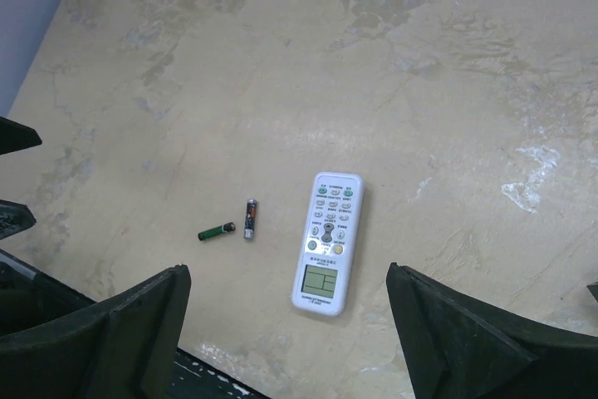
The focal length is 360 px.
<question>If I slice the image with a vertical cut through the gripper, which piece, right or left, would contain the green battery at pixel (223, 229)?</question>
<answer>left</answer>
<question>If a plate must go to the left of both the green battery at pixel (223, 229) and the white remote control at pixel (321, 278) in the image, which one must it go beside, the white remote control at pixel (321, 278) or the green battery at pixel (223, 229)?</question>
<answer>the green battery</answer>
